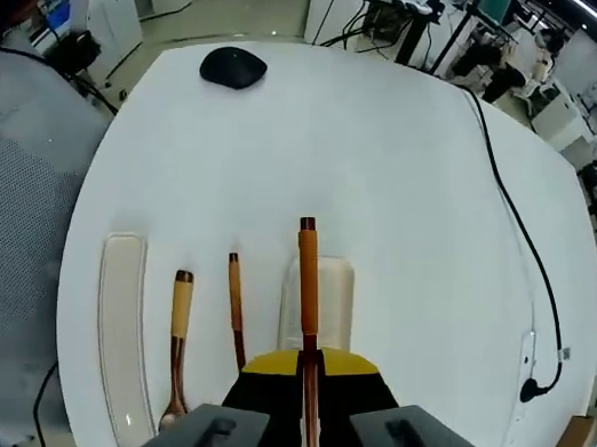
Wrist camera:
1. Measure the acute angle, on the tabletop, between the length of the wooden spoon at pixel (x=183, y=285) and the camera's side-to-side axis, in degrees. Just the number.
79
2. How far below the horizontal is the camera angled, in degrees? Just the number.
69
